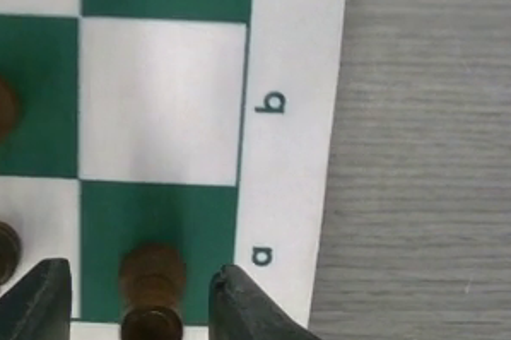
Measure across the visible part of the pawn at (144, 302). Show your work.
Actual size: about 1.2 cm
Opposite edges: (123, 302), (180, 302)
Apparent size = 180 - 123 = 57 px
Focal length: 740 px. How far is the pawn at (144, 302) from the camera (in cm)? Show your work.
Depth = focal length * actual size / apparent size = 740 * 1.2 / 57 = 15.6 cm
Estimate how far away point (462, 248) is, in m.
0.181
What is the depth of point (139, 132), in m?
0.170
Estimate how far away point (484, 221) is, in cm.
17.8
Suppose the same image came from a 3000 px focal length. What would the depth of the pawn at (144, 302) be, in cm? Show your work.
Depth = focal length * actual size / apparent size = 3000 * 1.2 / 57 = 63.2 cm
